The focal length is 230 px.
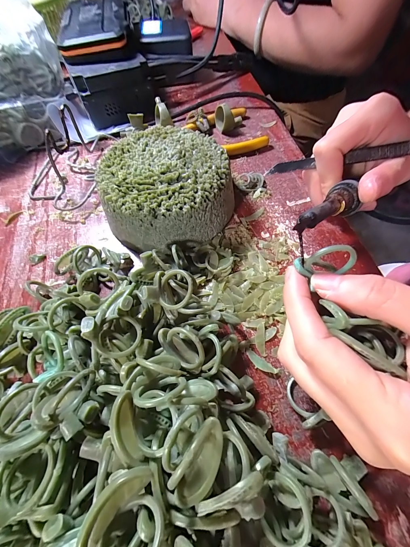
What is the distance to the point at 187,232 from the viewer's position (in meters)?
0.168

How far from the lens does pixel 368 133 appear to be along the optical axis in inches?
5.86

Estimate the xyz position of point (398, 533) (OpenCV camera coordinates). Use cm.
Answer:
(8.7, 11.8, 10.3)

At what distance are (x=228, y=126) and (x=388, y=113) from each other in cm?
15.3

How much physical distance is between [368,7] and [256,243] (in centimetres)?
38.1

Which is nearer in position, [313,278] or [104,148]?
[313,278]

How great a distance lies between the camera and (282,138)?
0.824 feet

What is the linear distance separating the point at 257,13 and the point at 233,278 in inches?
20.33

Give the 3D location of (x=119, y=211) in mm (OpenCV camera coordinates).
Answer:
(-59, -43, 158)

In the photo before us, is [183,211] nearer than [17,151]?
Yes

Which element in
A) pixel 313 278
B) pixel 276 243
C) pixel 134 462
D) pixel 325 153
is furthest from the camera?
pixel 276 243

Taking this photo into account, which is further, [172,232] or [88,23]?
[88,23]

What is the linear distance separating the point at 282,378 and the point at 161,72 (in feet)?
1.097

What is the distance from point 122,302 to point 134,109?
0.831 feet

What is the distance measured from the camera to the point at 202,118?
25.3cm

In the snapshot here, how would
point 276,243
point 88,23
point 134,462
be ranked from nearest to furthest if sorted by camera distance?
point 134,462 → point 276,243 → point 88,23

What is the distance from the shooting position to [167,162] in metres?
0.166

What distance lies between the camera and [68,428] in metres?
0.099

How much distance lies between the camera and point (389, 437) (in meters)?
0.075

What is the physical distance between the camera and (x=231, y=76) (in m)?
0.321

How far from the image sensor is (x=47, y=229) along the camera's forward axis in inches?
7.92

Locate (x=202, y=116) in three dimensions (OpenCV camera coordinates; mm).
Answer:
(-2, -174, 253)

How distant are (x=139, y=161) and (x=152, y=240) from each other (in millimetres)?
59
